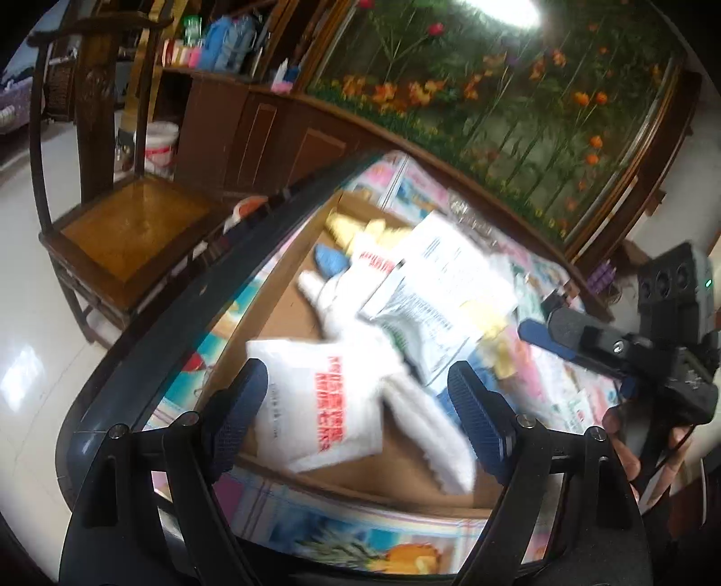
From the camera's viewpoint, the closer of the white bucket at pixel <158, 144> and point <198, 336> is point <198, 336>.
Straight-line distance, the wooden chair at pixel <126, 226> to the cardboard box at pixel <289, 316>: 23 inches.
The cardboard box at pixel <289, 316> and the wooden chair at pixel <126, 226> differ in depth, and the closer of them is the cardboard box.
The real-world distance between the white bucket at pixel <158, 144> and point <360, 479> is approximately 73 inches.
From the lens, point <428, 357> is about 7 inches away.
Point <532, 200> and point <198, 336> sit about 66 inches from each other.
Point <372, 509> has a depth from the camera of 5 inches.
